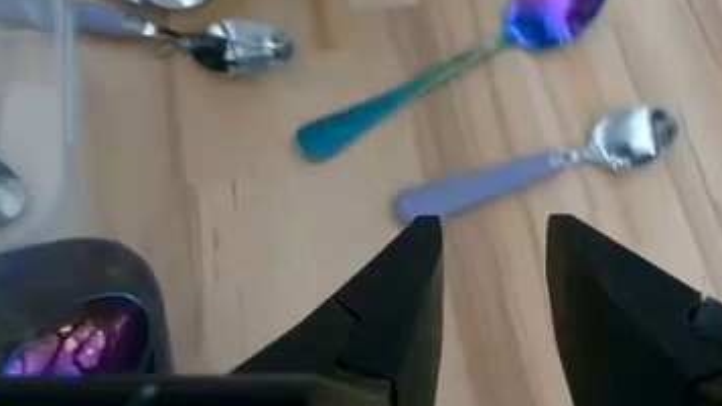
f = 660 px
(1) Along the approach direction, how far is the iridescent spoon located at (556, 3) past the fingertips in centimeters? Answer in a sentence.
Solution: Measured along the approach axis, the fingertips are short of the iridescent spoon located at (556, 3) by 27.4 cm.
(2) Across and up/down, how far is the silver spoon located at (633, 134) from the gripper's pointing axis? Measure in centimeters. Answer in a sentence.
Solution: The alignment correction needed for the silver spoon located at (633, 134) in gripper coordinates is 9.3 cm right and 7.4 cm down.
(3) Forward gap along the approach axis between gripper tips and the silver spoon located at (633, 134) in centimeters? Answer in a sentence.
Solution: Projected onto the approach axis, the distance from the fingertips to the silver spoon located at (633, 134) comes to 23.7 cm.
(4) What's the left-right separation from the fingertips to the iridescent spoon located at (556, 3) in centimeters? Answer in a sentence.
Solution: With respect to the gripper tips, the lateral displacement of the iridescent spoon located at (556, 3) is 5.3 cm right.
